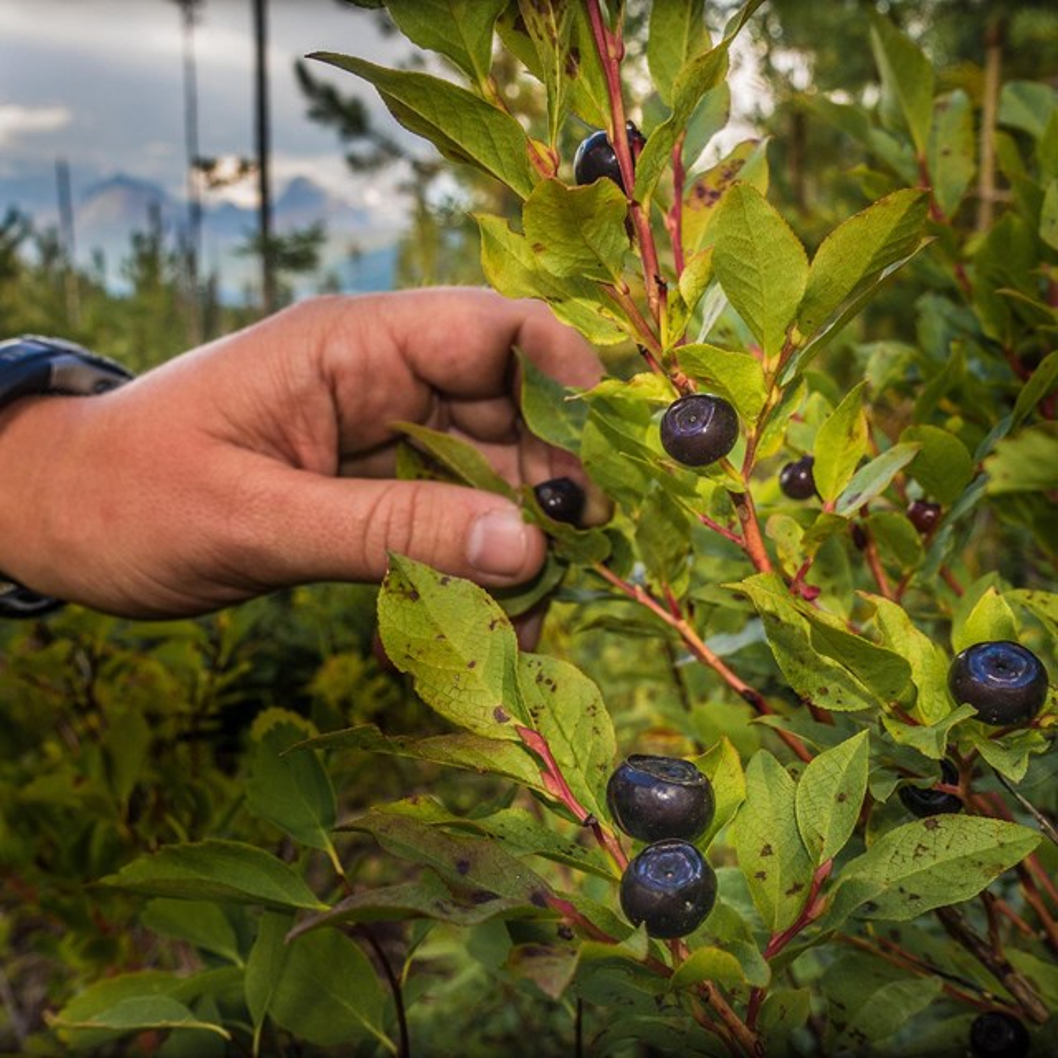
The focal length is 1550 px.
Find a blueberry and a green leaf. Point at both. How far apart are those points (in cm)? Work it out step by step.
Blueberry: at (660, 799), depth ≈ 17.6 cm
Green leaf: at (443, 751), depth ≈ 18.2 cm
Gap in the image plane ≈ 2.5 cm
Depth gap = 18.2 - 17.6 = 0.6 cm
Distance = sqrt(gap in the image plane^2 + depth gap^2) = sqrt(2.5^2 + 0.6^2) = 2.6 cm
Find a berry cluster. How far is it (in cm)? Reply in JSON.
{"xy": [670, 848], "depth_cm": 17.5}
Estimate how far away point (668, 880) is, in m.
0.172
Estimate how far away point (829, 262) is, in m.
0.185
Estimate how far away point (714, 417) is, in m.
0.187
